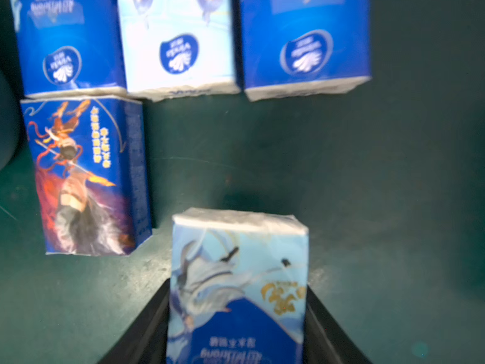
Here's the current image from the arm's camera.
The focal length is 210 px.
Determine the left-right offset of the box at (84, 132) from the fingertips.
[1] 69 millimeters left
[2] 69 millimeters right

[1]

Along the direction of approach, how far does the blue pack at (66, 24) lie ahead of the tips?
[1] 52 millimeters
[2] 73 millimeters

[1]

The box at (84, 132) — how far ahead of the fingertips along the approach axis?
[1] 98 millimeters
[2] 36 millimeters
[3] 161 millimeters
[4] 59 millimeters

[2]

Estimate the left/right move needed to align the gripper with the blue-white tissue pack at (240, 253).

5 millimeters right

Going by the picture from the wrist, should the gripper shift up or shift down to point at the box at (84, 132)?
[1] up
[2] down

[1]

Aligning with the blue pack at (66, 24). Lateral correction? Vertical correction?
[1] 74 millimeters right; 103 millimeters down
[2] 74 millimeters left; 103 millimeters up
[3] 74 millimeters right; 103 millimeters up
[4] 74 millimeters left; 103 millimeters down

[2]

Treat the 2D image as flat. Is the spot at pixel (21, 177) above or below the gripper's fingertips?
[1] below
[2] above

[2]

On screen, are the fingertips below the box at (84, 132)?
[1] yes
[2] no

[1]

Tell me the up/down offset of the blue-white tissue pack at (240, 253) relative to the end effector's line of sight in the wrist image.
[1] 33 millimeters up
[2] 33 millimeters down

[1]

